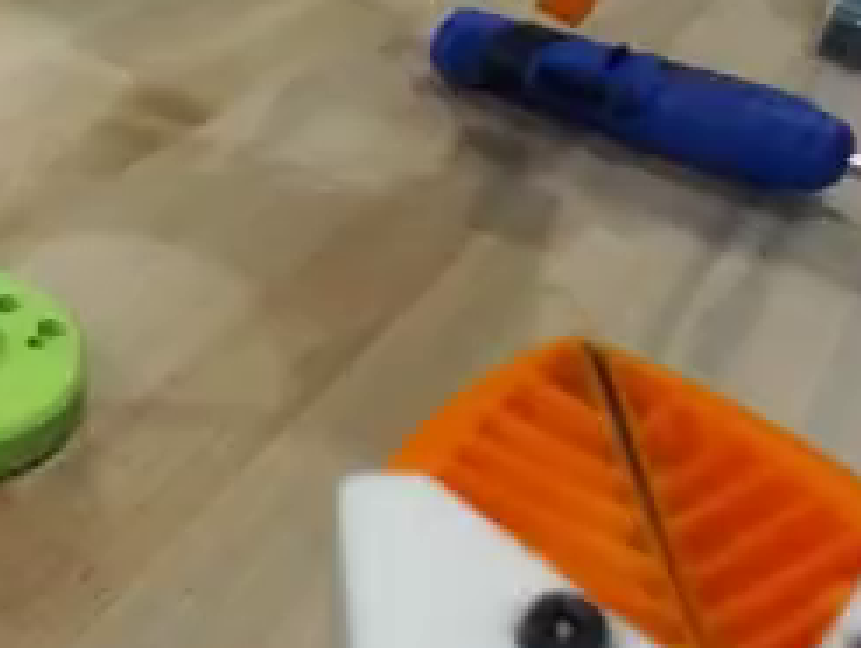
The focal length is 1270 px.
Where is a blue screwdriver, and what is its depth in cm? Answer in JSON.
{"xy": [747, 131], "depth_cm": 59.2}
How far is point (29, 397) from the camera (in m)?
0.386
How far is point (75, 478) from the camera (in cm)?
39.1
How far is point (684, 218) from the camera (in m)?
0.582
